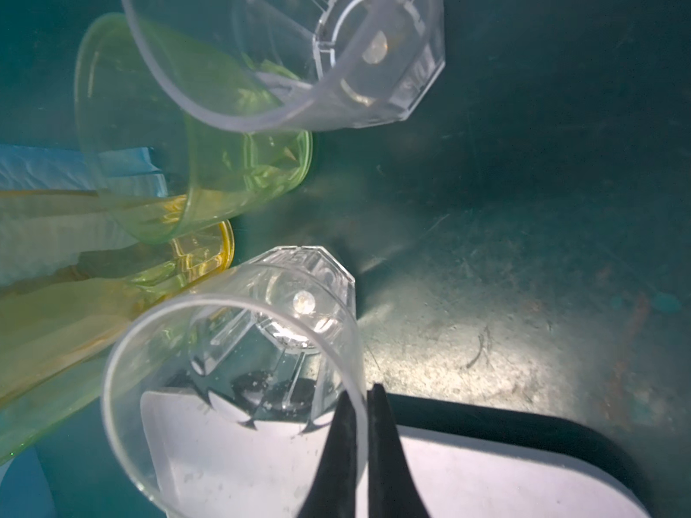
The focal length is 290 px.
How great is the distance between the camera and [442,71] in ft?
0.403

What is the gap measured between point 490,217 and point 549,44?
6.6 cm

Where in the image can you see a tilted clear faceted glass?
(227, 358)

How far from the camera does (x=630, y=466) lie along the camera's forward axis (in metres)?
0.132

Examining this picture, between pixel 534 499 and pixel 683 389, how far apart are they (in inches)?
3.28

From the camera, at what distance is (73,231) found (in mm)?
119

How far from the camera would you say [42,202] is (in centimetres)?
11.7

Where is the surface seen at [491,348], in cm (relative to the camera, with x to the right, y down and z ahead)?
(7.2, 4.0, 14.5)

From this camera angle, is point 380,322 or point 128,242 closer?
point 128,242

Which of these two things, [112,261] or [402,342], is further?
[402,342]

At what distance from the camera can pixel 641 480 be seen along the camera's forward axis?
131 millimetres

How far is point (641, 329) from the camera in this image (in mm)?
116

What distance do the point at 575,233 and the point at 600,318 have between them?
3.6 centimetres

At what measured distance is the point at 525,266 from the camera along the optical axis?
129 millimetres

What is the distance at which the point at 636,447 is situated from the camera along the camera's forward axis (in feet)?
0.422

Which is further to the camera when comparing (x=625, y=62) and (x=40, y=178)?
(x=40, y=178)

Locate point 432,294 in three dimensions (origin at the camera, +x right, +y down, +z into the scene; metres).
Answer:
(0.046, 0.017, 0.151)
